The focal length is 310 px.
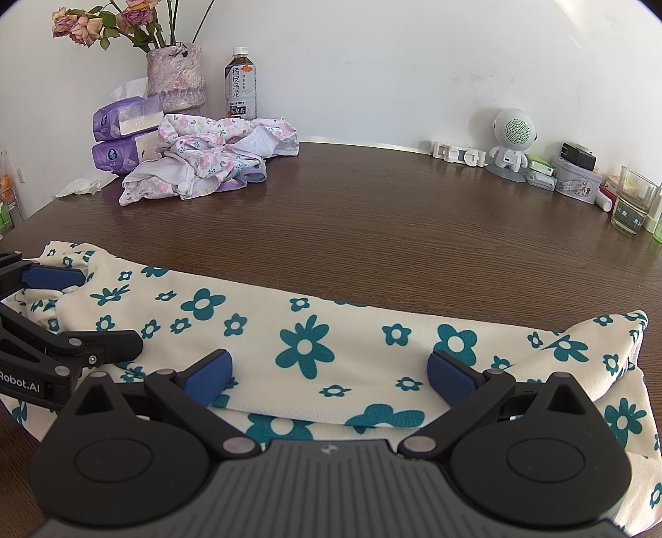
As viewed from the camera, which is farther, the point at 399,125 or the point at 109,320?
the point at 399,125

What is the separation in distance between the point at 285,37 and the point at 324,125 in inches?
8.39

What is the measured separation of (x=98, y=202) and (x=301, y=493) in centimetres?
50.3

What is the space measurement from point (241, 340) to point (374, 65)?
56.6cm

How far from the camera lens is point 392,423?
11.5cm

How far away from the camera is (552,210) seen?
0.373 meters

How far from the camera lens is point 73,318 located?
0.150 m

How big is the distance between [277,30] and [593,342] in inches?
27.23

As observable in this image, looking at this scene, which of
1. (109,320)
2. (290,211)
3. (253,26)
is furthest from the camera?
(253,26)

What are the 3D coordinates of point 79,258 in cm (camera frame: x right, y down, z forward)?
(-22.0, -1.9, 20.4)

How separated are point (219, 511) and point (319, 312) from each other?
0.458 ft

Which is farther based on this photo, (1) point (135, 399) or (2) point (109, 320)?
(2) point (109, 320)

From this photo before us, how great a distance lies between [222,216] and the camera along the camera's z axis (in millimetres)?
306

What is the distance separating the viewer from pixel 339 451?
0.173 feet

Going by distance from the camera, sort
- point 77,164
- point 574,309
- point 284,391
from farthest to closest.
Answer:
1. point 77,164
2. point 574,309
3. point 284,391

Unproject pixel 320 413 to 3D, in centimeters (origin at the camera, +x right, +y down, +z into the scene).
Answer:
(-0.5, 5.7, 12.4)

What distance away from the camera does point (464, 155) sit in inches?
19.80

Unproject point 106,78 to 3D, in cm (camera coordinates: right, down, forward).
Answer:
(-64.9, -58.3, 57.0)

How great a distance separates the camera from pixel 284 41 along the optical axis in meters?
0.483

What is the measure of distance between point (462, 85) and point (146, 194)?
1.866 ft

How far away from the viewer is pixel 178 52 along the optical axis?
431mm

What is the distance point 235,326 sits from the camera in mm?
167

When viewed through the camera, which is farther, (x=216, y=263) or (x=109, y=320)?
(x=216, y=263)
